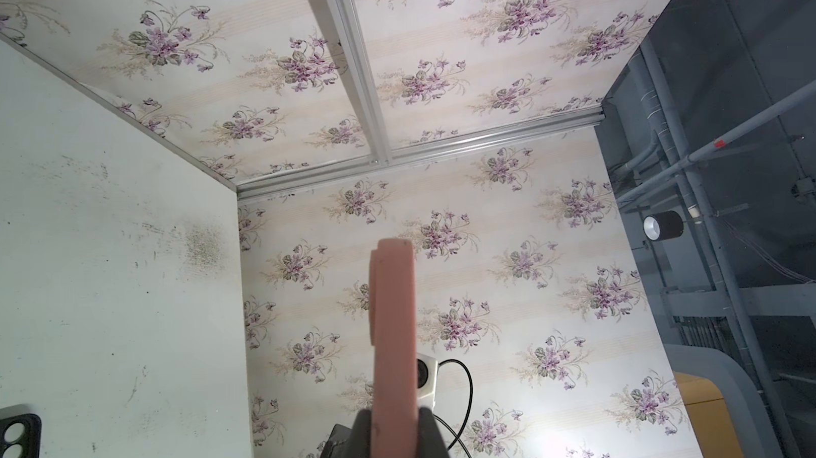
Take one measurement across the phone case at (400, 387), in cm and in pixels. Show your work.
Physical span: about 1.0 cm
Edge pixels: (374, 387), (417, 387)
Span in pixels = 417 - 374 = 43 px
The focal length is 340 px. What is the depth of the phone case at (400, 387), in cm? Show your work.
Depth = focal length * physical span / span in pixels = 340 * 1.0 / 43 = 7.9 cm
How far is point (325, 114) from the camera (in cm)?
71.3
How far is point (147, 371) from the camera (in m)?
0.49
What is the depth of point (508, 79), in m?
0.72
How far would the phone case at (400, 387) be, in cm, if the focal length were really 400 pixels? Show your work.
Depth = focal length * physical span / span in pixels = 400 * 1.0 / 43 = 9.3 cm
